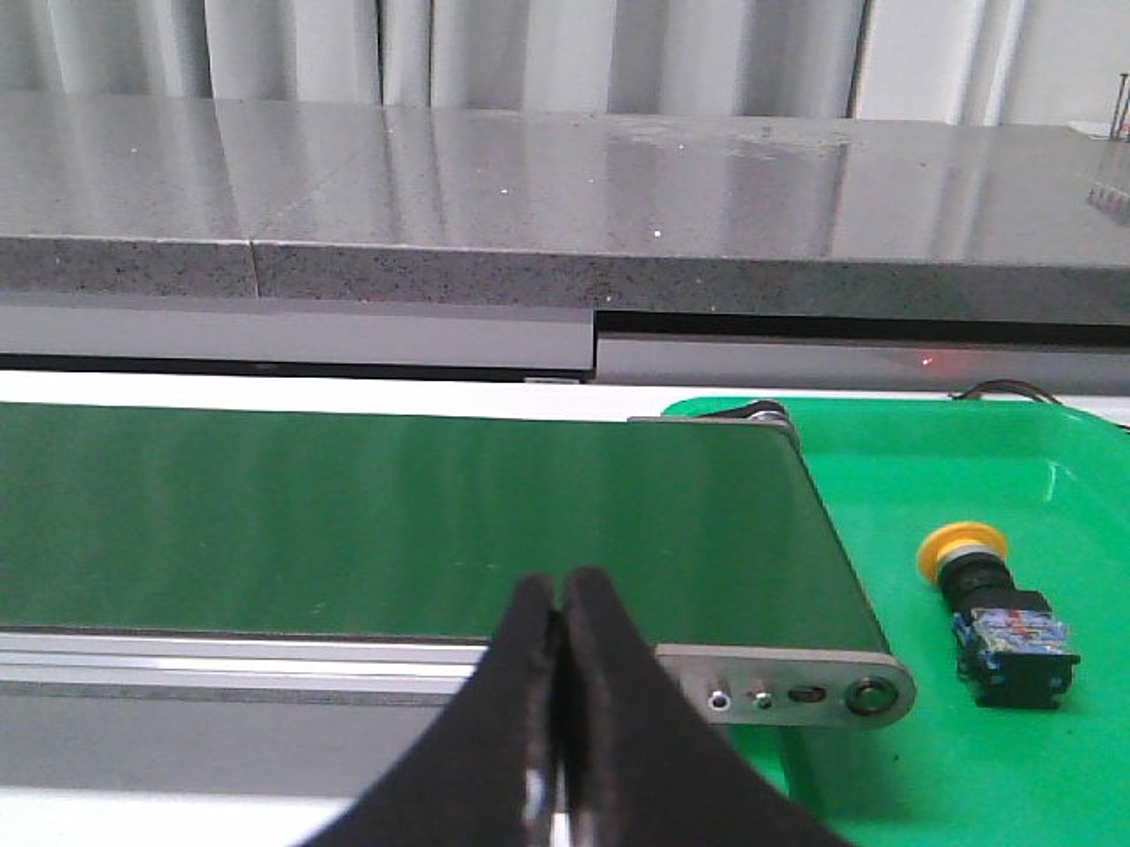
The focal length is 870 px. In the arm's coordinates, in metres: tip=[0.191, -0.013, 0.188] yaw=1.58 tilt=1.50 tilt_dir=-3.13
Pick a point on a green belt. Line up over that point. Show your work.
Green belt: at (408, 519)
Spot straight below the gripper: below the picture
Offset right in the picture ≈ -0.061 m
Offset up in the picture ≈ 0.188 m
Picture right, in the arm's axes = (cos(yaw), sin(yaw)) = (cos(1.58), sin(1.58)) = (-0.009, 1.000)
Picture up, in the arm's axes = (-sin(yaw), cos(yaw)) = (-1.000, -0.009)
Move = offset right × picture right + offset up × picture up = -0.061 × (-0.009, 1.000) + 0.188 × (-1.000, -0.009) = (-0.187, -0.063) m
Goal = tip + move = (0.191, -0.013) + (-0.187, -0.063) = (0.004, -0.076) m
Distance to move = √((-0.187)² + (-0.063)²) = 0.197 m
Lined up to begin with (within 0.02 m)? 0.197 ≥ 0.02, so no
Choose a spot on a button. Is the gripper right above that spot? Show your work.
Button: at (993, 606)
Spot straight below the gripper: below the picture
Offset right in the picture ≈ 0.167 m
Offset up in the picture ≈ 0.190 m
Picture right, in the arm's axes = (cos(yaw), sin(yaw)) = (cos(1.58), sin(1.58)) = (-0.009, 1.000)
Picture up, in the arm's axes = (-sin(yaw), cos(yaw)) = (-1.000, -0.009)
Move = offset right × picture right + offset up × picture up = 0.167 × (-0.009, 1.000) + 0.190 × (-1.000, -0.009) = (-0.192, 0.165) m
Goal = tip + move = (0.191, -0.013) + (-0.192, 0.165) = (-0.001, 0.152) m
Distance to move = √((-0.192)² + 0.165²) = 0.253 m
Lined up (within 0.02 m)? 0.253 ≥ 0.02, so no
